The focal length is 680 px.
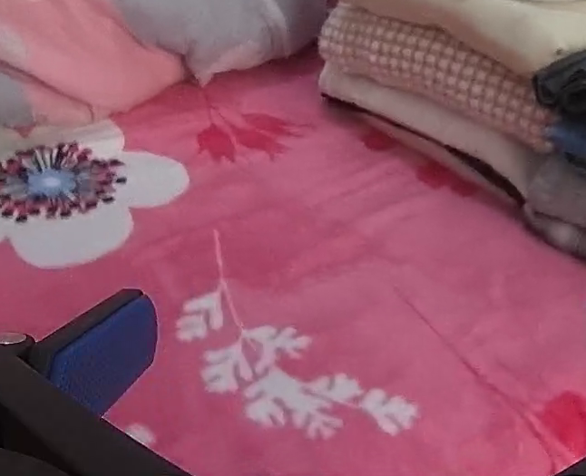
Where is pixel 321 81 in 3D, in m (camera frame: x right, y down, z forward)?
(0.030, -0.168, 0.720)

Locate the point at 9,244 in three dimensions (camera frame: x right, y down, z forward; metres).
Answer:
(-0.220, 0.010, 0.498)

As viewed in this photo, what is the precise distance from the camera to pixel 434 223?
566 mm

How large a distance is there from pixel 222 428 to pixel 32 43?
15.27 inches

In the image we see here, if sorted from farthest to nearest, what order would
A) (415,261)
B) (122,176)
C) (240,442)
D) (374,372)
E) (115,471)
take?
(122,176) > (415,261) > (374,372) > (240,442) > (115,471)

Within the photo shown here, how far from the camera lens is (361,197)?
595 millimetres

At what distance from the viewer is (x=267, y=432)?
0.37m

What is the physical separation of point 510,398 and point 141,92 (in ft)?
1.54

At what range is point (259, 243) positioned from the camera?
52.7 cm

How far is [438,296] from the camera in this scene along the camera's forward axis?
0.48 m

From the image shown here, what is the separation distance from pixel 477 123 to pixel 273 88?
278 mm

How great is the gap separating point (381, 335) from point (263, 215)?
164mm

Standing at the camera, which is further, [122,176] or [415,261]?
[122,176]

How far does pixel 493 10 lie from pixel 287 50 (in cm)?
32.2

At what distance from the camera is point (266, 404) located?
1.278 ft

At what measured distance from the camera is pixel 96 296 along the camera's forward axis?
17.96 inches

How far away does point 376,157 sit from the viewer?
66.2cm

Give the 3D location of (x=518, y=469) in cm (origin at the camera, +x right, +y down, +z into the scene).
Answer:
(12.3, 13.5, 35.8)

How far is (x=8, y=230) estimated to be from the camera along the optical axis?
1.684 feet

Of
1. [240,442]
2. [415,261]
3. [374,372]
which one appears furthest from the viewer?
[415,261]

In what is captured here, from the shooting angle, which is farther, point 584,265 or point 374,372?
point 584,265

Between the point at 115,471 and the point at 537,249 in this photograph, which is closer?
the point at 115,471

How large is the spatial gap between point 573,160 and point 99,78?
437mm
